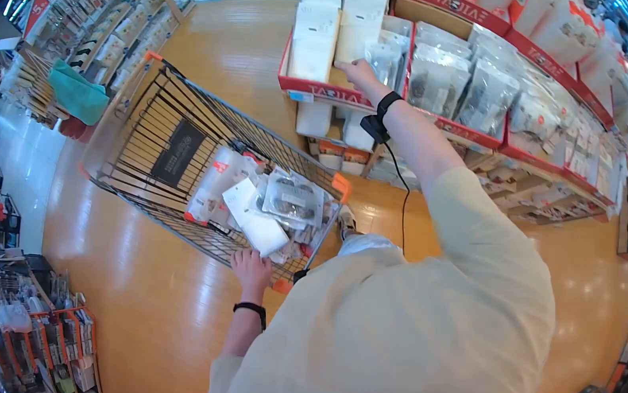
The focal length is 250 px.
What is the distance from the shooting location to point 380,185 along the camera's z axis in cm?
152.3

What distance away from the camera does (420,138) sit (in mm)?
380

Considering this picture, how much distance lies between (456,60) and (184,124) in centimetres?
101.6

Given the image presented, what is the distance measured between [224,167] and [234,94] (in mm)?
713

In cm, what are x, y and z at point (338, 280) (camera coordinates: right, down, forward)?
(3.8, 13.2, 36.6)

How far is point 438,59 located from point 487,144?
345 mm

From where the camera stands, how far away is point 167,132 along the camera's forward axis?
31.64 inches

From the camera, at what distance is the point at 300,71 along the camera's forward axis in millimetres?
736

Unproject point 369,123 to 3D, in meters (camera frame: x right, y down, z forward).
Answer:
(0.120, -0.154, 0.497)

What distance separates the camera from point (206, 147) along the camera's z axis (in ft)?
3.353

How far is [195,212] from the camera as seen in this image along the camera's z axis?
911mm

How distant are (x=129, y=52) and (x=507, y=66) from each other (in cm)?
281.6

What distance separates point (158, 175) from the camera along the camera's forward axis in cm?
84.2

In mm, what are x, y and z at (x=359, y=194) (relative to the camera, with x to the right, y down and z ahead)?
(288, -13, 1523)

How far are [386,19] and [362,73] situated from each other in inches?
15.30

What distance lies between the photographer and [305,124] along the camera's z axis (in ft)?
3.370

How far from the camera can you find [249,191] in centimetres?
93.0
